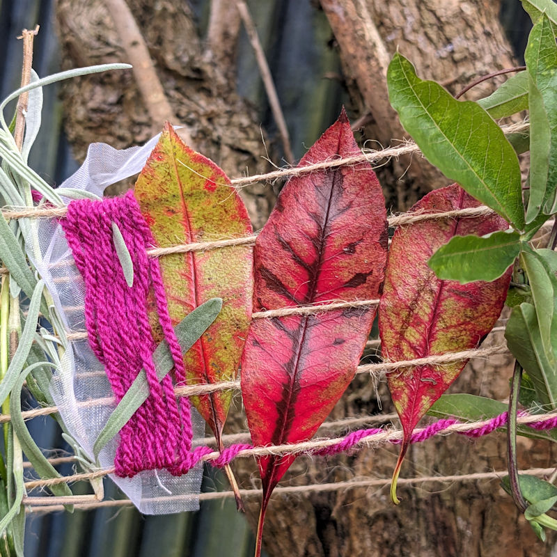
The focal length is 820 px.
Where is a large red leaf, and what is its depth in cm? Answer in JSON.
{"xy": [311, 271], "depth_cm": 22.2}
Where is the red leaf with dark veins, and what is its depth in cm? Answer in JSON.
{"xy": [432, 306], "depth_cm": 22.2}
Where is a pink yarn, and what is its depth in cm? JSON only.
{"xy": [129, 329], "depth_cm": 22.0}
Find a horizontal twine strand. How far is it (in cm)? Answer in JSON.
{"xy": [338, 441], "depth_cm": 22.4}
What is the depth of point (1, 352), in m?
0.229
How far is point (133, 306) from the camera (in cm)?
22.0
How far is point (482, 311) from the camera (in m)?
0.219
